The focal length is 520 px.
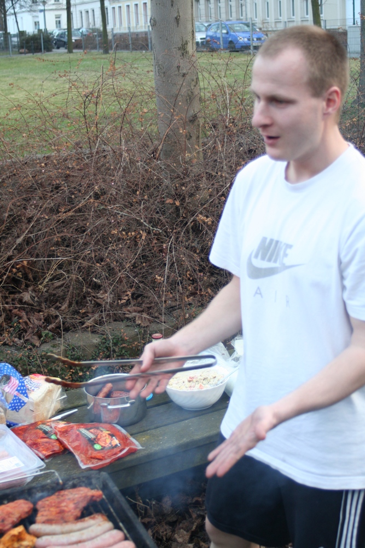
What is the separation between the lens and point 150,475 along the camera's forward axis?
2686 mm

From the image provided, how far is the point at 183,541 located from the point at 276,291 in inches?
72.6

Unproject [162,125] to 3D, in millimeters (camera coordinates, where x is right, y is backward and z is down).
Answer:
(-187, -4824, -1367)

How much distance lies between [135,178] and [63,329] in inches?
57.2

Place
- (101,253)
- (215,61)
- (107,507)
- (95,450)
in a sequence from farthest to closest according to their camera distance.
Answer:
(215,61) > (101,253) > (95,450) > (107,507)

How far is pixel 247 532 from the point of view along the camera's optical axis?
1.81 meters

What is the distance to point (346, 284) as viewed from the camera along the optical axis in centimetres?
139

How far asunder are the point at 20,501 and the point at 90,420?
0.94 metres

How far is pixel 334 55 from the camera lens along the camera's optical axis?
4.56 feet

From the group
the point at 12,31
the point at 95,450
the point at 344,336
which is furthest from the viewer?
the point at 12,31

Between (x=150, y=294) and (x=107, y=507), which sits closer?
(x=107, y=507)

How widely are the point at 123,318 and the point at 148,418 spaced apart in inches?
51.4

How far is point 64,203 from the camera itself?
4.50 m

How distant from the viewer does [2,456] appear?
2.34 meters

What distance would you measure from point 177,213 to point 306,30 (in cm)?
326

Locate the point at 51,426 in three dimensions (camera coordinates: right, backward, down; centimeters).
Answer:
(-68, -269, 79)

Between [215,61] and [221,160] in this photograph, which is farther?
[215,61]

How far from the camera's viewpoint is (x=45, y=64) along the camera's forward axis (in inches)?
696

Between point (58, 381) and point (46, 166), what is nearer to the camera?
point (58, 381)

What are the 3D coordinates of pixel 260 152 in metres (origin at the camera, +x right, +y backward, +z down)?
(0.73, -4.90, -1.14)

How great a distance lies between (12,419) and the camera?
2820 millimetres

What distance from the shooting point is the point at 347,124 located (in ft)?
17.6

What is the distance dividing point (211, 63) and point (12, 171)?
230cm
